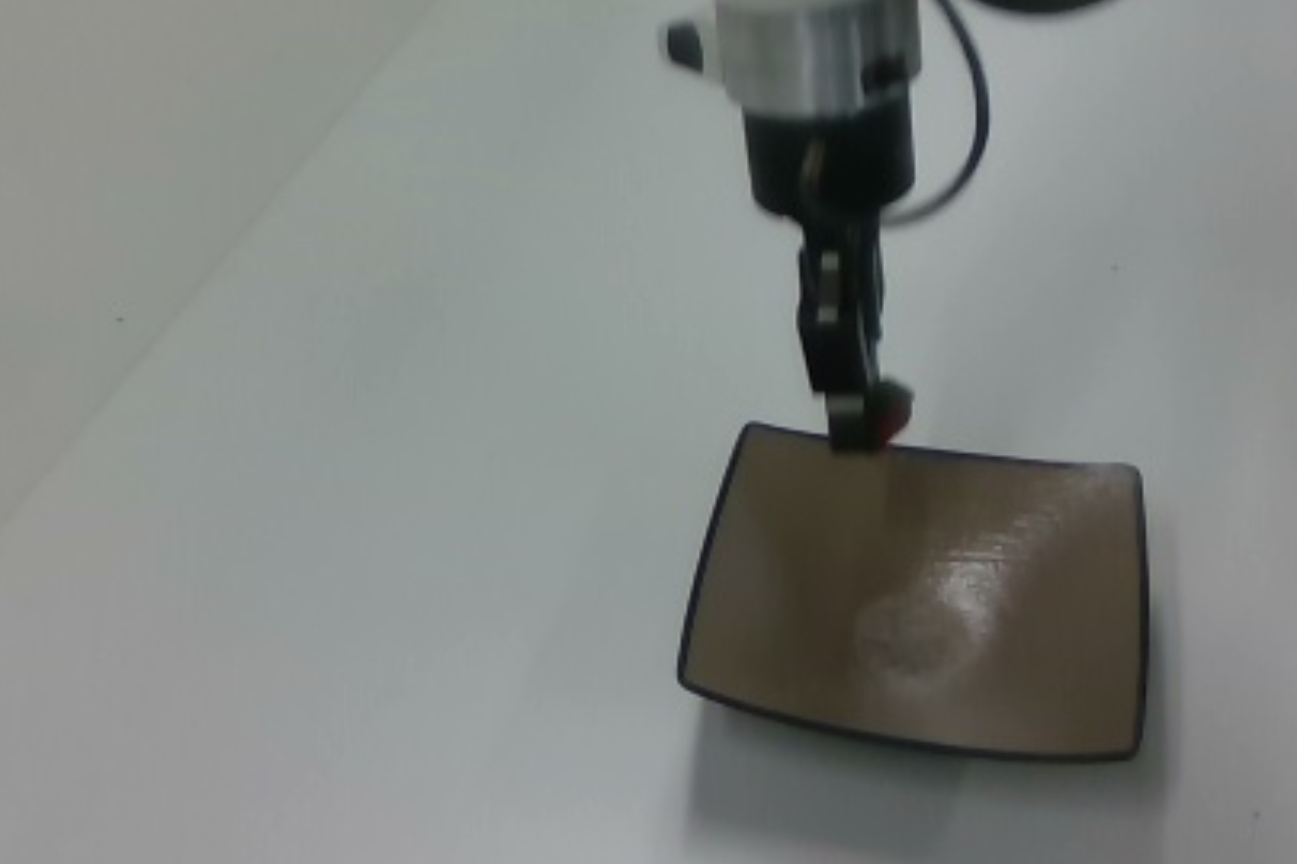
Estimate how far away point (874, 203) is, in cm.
87.0
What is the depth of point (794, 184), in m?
0.870
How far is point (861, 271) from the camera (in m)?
0.900
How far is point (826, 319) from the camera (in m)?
0.865
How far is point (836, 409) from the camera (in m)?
0.927
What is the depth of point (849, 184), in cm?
86.3
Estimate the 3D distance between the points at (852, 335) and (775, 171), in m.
0.081
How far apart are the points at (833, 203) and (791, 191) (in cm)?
1.9
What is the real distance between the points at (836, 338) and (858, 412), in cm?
6.6
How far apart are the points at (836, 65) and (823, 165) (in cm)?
4.9
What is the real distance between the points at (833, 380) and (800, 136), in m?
0.118
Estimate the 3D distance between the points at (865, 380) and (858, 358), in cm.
1.9
